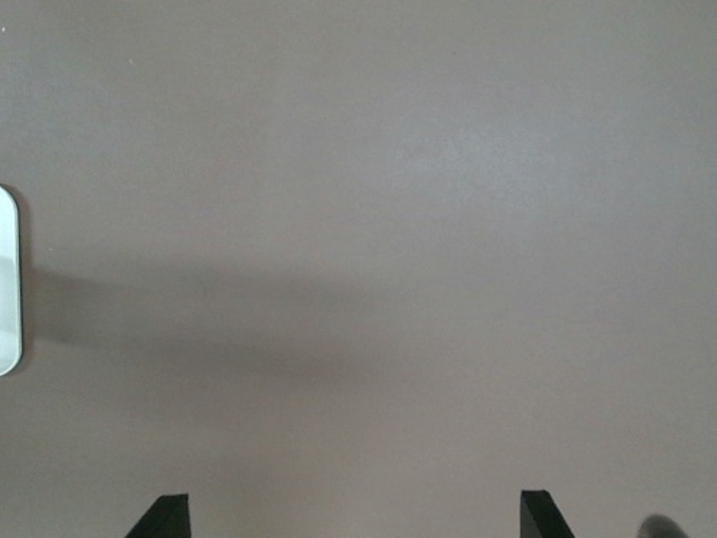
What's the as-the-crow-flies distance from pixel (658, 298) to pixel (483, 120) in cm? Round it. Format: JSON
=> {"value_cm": 28}
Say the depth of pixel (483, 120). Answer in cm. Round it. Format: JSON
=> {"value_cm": 60}
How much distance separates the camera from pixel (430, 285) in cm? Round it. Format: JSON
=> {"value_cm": 62}
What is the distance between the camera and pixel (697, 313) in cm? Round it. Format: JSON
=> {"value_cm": 61}
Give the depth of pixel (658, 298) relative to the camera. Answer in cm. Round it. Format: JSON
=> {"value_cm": 61}
